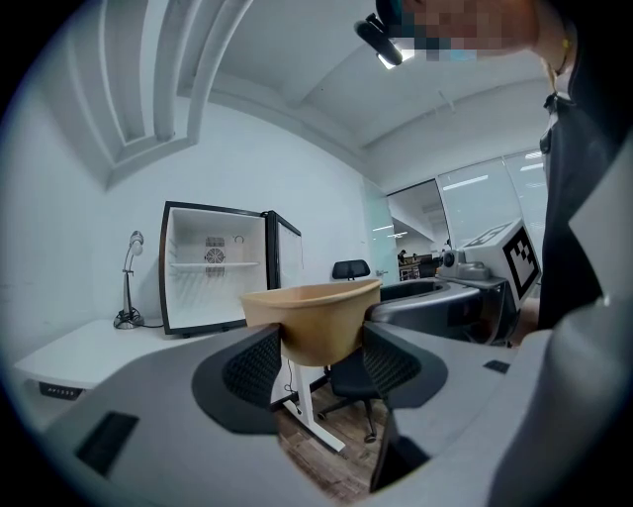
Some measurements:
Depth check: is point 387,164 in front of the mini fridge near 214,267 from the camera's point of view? no
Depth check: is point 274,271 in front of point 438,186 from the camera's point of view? yes
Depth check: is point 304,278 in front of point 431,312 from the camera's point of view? no
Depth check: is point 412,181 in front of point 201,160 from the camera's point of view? no
